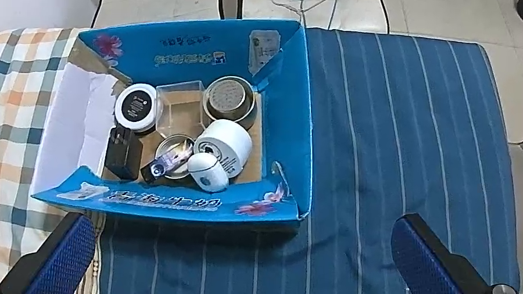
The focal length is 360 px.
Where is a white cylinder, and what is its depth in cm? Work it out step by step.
Pixel: (223, 139)
Edge pixels: (205, 129), (247, 160)
Size in the image = √((247 - 205)² + (160 - 129)²) = 52 px
Physical size ≈ 6.2 cm
Depth = focal length × physical size / size in the image = 360 × 6.2 / 52 = 42.9 cm
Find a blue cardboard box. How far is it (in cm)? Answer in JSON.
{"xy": [265, 53], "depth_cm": 47.9}
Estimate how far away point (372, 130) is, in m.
0.483
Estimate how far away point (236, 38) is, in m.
0.468
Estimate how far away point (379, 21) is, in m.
0.923
